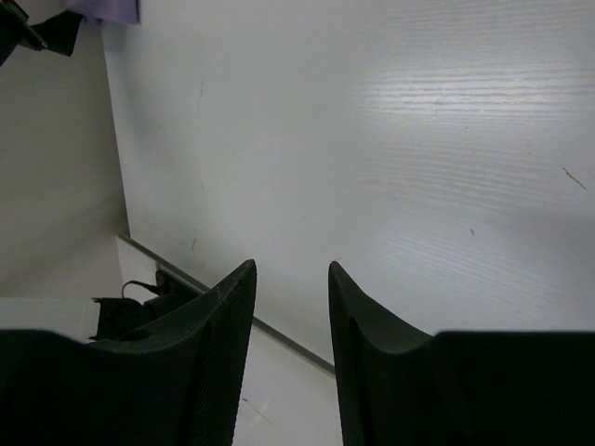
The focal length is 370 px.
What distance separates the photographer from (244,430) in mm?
588

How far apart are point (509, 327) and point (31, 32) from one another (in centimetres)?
66.6

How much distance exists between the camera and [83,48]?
68.3cm

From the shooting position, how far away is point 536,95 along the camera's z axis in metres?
0.225

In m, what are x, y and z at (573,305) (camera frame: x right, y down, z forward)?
(0.175, 0.056, 0.236)

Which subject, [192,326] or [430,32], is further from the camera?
[430,32]

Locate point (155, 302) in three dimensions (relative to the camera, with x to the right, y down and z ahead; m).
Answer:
(-0.246, 0.135, 0.595)

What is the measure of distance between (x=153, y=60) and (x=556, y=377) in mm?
622

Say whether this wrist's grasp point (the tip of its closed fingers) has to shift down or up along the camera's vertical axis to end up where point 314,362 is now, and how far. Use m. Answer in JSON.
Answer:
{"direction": "down", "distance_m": 0.148}

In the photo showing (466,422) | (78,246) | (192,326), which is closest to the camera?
(466,422)

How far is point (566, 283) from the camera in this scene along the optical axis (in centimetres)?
23.6

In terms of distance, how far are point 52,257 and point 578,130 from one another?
85.7 cm

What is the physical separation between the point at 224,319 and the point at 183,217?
20.55 inches

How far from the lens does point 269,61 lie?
14.81 inches

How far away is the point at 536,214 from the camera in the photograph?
0.239 metres

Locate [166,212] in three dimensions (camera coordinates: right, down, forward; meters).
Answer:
(-0.239, -0.014, 0.627)

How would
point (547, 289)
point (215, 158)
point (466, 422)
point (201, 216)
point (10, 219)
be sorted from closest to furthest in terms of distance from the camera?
point (466, 422) < point (547, 289) < point (215, 158) < point (201, 216) < point (10, 219)

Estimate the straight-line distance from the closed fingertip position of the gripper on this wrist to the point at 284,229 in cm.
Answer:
27.0

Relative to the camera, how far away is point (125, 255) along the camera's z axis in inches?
31.64

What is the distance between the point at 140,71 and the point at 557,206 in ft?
1.952

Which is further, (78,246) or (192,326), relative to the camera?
(78,246)

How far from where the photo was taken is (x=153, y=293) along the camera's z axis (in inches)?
28.05

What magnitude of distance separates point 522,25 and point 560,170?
9.3 cm

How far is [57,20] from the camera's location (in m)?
0.525

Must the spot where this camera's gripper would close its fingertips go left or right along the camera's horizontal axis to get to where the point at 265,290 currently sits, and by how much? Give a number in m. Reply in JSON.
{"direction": "left", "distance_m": 0.046}

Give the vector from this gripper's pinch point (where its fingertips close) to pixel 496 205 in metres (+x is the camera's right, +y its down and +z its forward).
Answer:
(0.140, -0.029, 0.106)
